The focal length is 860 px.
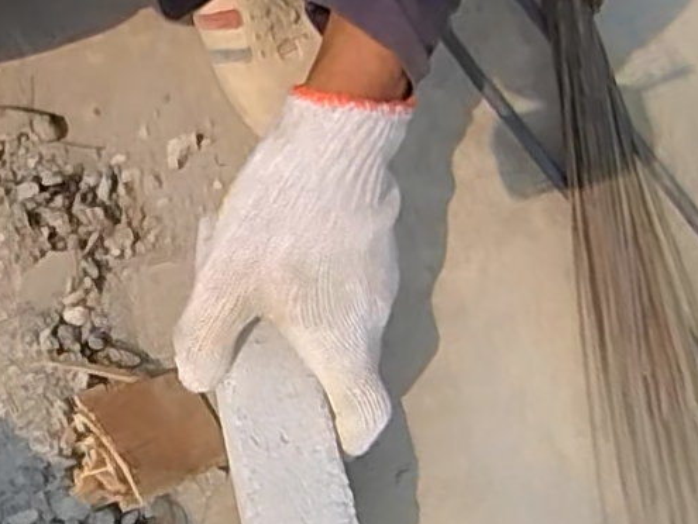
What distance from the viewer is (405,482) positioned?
470mm

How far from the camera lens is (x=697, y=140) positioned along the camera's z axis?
21.57 inches

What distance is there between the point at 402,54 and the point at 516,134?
21.0 centimetres

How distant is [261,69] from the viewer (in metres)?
0.511

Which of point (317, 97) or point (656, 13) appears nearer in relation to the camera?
point (317, 97)

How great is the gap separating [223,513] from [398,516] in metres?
0.094

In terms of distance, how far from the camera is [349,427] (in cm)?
37.2

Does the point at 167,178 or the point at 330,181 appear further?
the point at 167,178

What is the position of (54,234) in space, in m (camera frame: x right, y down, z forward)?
(-0.163, -0.015, 0.469)

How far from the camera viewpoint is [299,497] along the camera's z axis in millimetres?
366

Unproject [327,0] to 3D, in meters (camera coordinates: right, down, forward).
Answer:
(-0.009, -0.105, 0.343)

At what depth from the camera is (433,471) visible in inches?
18.54

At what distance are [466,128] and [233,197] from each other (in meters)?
0.238

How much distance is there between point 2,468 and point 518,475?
271mm

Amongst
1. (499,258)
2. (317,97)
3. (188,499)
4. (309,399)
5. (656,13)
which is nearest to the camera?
(317,97)

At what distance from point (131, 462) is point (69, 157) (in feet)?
0.654

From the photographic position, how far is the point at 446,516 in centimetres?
46.3

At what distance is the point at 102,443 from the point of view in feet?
1.358

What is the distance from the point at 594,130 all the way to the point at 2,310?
0.344 meters

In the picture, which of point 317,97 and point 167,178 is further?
point 167,178

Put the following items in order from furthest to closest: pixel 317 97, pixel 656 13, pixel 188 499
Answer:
pixel 656 13, pixel 188 499, pixel 317 97

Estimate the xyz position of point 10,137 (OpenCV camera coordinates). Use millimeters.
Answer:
(-205, -76, 513)

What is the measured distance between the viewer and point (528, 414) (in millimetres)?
483
